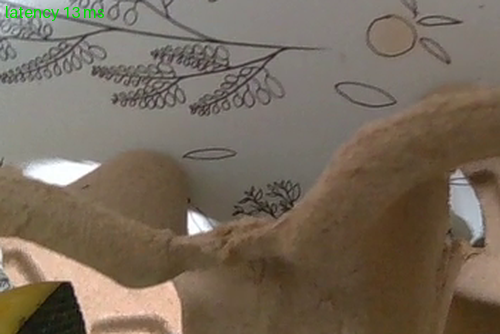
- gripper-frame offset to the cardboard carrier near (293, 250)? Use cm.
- left: 0.2 cm, up: 1.1 cm, forward: 0.1 cm
